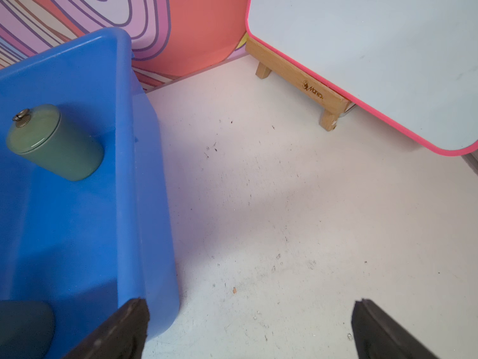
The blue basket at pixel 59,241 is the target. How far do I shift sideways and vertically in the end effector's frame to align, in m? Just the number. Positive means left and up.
(0.294, -0.120)
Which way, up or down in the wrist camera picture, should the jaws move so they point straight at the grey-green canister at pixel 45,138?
up
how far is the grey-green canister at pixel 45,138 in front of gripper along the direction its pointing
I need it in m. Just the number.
0.228
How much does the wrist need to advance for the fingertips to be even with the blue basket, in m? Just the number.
0.190
